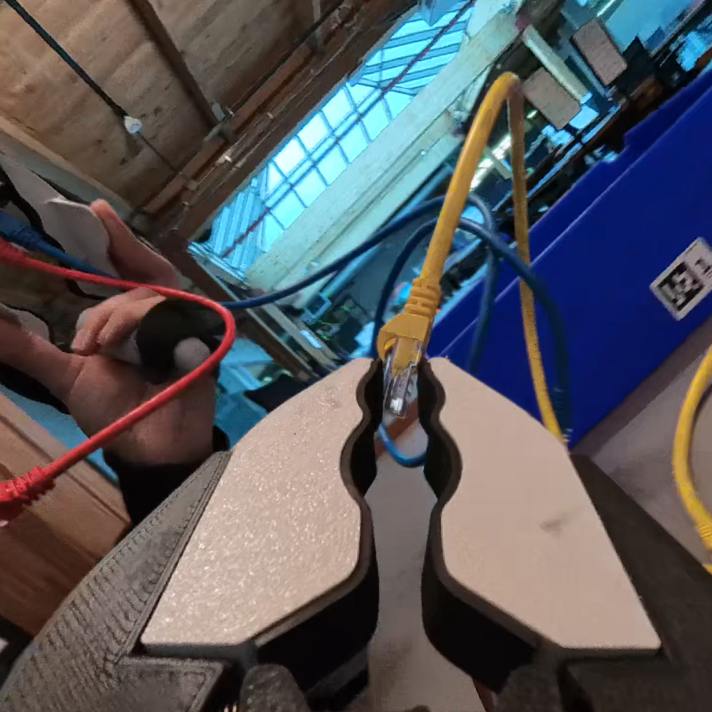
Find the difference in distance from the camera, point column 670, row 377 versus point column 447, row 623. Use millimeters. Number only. 216
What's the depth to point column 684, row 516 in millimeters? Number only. 191
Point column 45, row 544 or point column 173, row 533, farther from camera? point column 45, row 544
